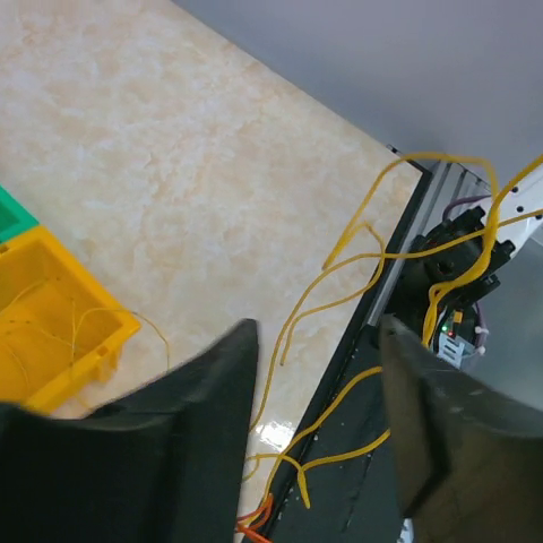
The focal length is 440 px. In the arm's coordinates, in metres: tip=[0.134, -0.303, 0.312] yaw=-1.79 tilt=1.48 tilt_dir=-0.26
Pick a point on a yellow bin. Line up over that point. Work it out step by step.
Yellow bin: pixel (36, 330)
Going straight down, the gripper lands at: (194, 475)
Error right in the image ~ -0.156 m
Error up in the image ~ 0.106 m
Image right, in the arm's axes = (cos(yaw), sin(yaw)) = (cos(-1.79), sin(-1.79)) = (-0.217, -0.976)
Image up, in the arm's axes = (-sin(yaw), cos(yaw)) = (0.976, -0.217)
Move = error right * image right + error up * image up = -0.156 * (-0.217, -0.976) + 0.106 * (0.976, -0.217) = (0.137, 0.129) m
Goal = tip + move = (0.134, -0.303) + (0.137, 0.129) = (0.271, -0.174) m
Distance to move = sqrt(0.137**2 + 0.129**2) = 0.188 m
Lined up before moving (within 0.02 m)? 0.188 >= 0.02, so no
